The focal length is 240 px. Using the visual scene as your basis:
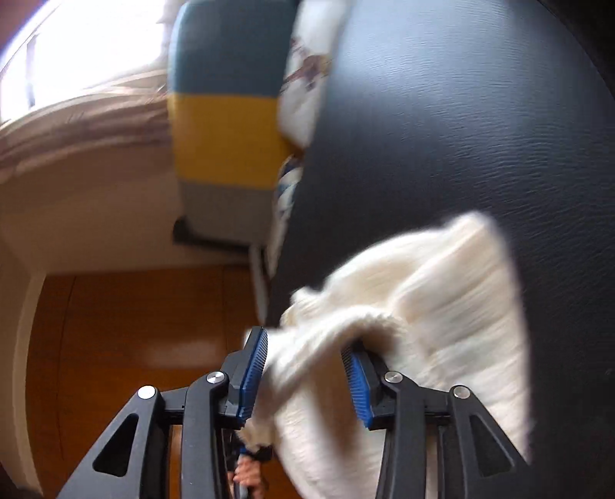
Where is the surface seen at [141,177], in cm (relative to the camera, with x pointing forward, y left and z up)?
(94.8, 83.7, 46.5)

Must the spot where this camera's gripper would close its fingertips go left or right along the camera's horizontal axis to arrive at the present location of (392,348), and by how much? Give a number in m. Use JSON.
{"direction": "right", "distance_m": 0.036}

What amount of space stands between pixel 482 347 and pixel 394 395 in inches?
1.46

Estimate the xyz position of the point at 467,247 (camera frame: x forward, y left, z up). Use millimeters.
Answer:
(69, -58, 7)

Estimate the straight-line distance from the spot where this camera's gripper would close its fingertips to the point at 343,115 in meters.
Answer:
0.164

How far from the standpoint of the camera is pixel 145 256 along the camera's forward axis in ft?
4.630

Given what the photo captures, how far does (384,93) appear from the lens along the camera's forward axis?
105mm

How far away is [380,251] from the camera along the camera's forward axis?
0.356 ft

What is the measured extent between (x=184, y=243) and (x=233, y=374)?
4.516ft

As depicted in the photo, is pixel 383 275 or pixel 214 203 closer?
pixel 383 275

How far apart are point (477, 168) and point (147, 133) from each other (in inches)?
43.60

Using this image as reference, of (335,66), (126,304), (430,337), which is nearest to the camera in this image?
(430,337)

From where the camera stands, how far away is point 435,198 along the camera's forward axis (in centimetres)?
8.6

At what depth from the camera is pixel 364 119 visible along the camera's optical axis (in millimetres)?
131

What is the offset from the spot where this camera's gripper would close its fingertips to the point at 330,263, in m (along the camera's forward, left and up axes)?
(0.081, -0.023, 0.040)

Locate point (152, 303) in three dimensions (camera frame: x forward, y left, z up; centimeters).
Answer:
(140.7, 105.9, -25.3)

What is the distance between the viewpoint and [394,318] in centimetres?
9.2

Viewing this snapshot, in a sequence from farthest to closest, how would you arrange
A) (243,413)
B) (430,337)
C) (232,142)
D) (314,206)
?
(232,142), (314,206), (430,337), (243,413)

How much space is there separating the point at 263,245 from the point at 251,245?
0.074 m

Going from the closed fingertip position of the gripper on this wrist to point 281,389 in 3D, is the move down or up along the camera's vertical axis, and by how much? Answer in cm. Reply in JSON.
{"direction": "down", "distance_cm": 2.0}

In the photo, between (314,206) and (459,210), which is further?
(314,206)

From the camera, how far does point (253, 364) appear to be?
0.280 feet

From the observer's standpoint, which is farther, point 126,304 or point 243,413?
point 126,304

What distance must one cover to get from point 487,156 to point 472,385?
0.083 meters

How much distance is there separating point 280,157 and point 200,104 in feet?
1.152

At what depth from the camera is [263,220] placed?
103.9 centimetres

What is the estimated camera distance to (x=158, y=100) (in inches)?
24.09
